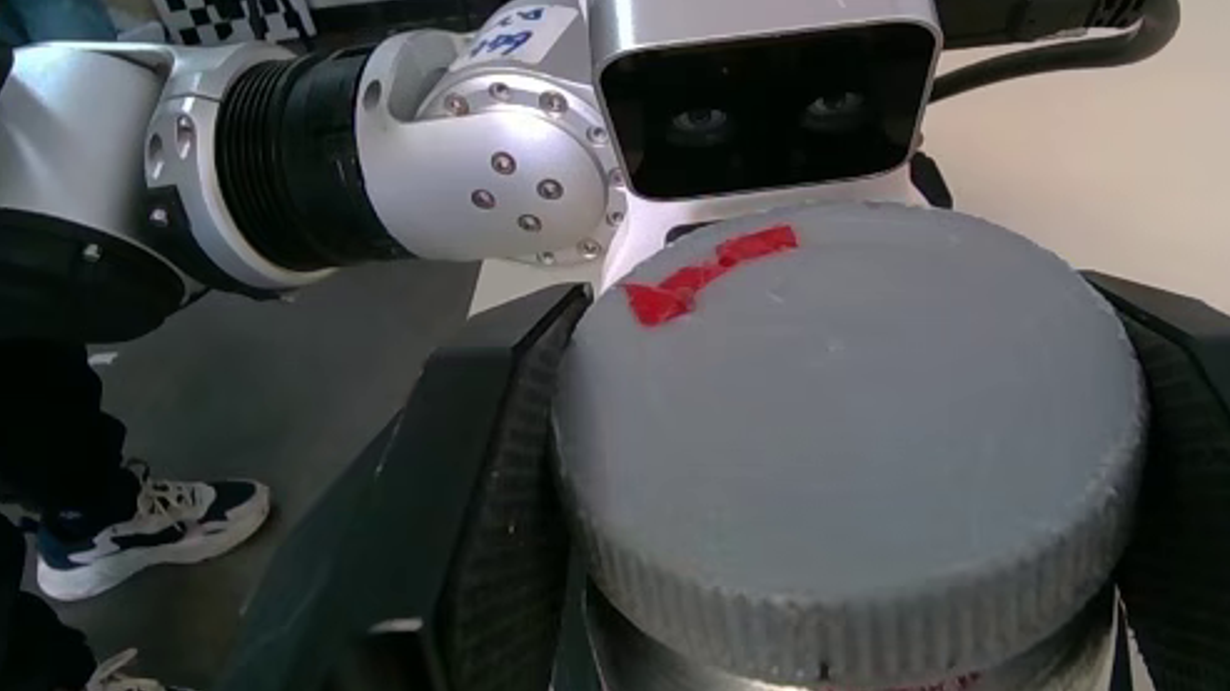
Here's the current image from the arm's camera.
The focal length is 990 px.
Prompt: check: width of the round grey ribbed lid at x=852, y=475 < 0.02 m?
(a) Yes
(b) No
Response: b

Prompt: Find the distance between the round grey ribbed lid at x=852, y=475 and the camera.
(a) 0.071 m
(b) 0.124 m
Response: a

